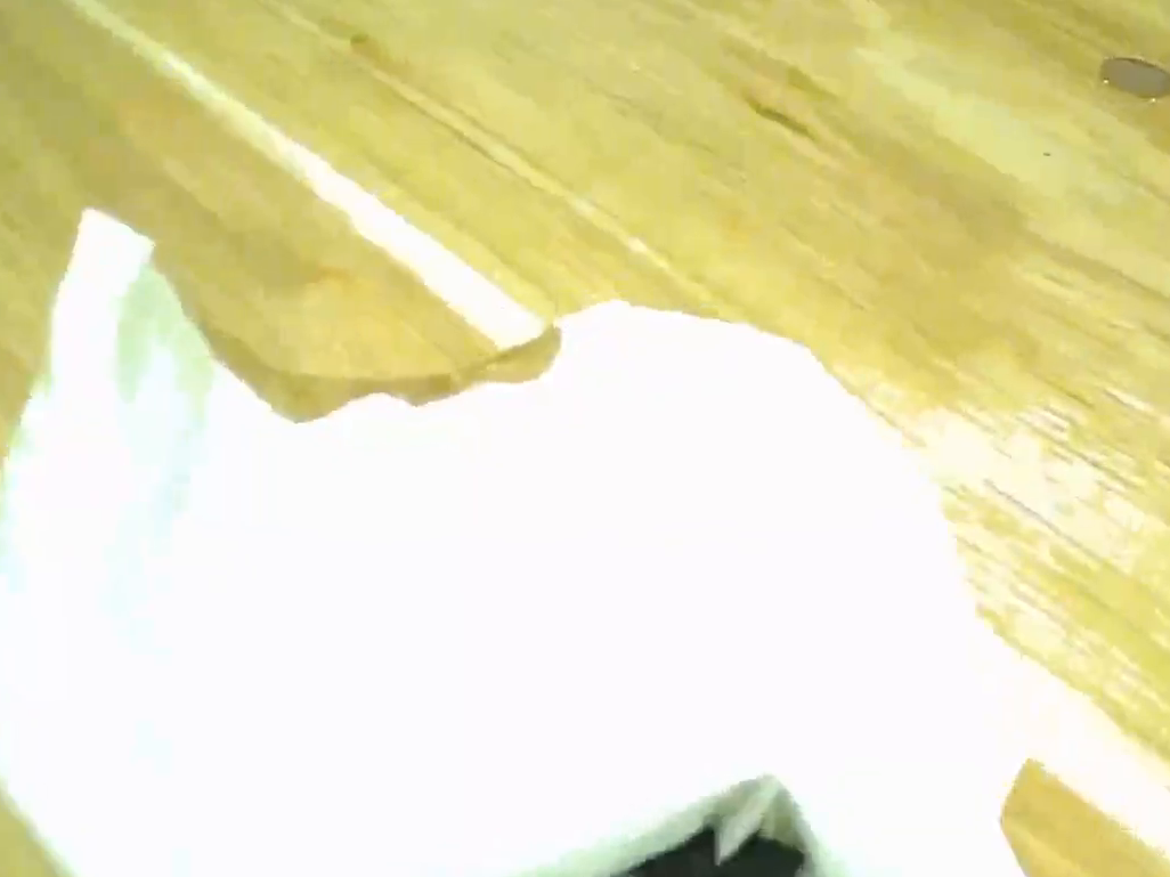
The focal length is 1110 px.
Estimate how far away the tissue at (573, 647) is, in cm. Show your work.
True size ~ 11.8 cm
Endpoints: (12, 801), (953, 543)
Size in pixels = sqrt((953 - 12)**2 + (801 - 543)**2) = 976 px
Distance from the camera = focal length * true size / size in pixels = 1110 * 11.8 / 976 = 13.4 cm
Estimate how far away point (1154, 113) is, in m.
0.21
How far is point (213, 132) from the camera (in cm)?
18.8
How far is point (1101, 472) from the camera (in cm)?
15.8
